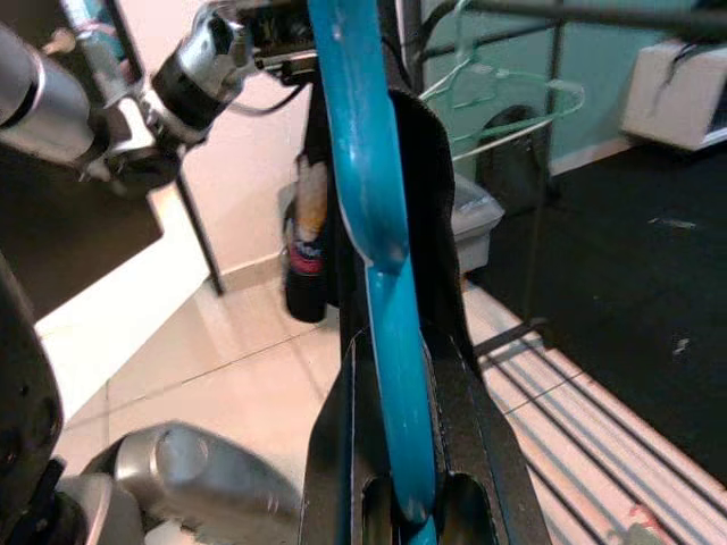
Euclidean distance the blue bar at (x=381, y=308) to the spot at pixel (x=255, y=36) (inches) = 12.0
estimated 3D distance, the spot at pixel (x=153, y=185) to the spot at pixel (x=141, y=508) (inches) = 10.9
range to the blue bar at (x=381, y=308) (inches) = 2.4
the spot at pixel (x=141, y=508) depth value (inches) = 14.9
camera depth of the spot at pixel (x=384, y=497) (inches) = 2.6
the spot at pixel (x=97, y=488) distance to camera (inches) = 13.3
